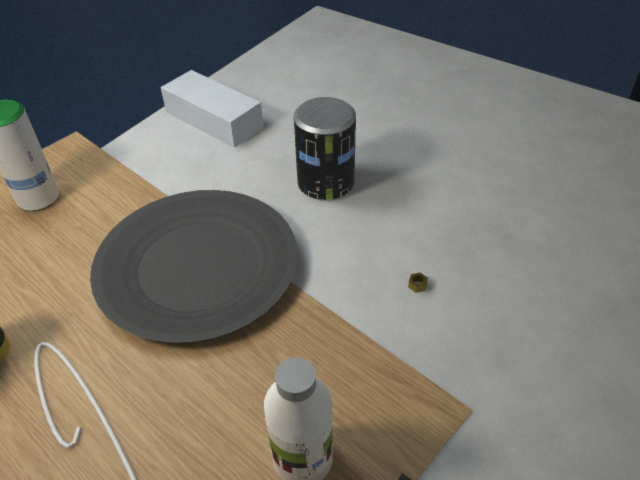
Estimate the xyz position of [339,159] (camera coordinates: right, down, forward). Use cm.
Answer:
(2.3, -9.6, 73.9)

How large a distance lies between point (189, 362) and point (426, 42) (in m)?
0.711

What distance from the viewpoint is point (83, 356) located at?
2.059 ft

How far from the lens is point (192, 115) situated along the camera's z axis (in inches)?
34.92

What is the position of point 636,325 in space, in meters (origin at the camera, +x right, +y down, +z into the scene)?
(0.328, 0.089, 0.643)

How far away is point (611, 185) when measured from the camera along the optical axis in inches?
31.33

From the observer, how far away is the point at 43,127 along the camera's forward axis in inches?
79.33

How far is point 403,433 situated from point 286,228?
0.276 metres

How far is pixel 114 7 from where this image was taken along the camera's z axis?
2.611 m

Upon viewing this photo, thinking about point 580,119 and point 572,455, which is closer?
point 572,455

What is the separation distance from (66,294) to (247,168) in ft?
0.928

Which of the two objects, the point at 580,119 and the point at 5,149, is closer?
the point at 5,149

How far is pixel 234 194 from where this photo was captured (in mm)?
771

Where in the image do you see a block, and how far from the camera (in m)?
(213,108), 0.858 m

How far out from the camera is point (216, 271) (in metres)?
0.699

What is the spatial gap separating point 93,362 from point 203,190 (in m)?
0.254

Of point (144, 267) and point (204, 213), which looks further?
point (204, 213)

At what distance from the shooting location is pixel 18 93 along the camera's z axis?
2.160m
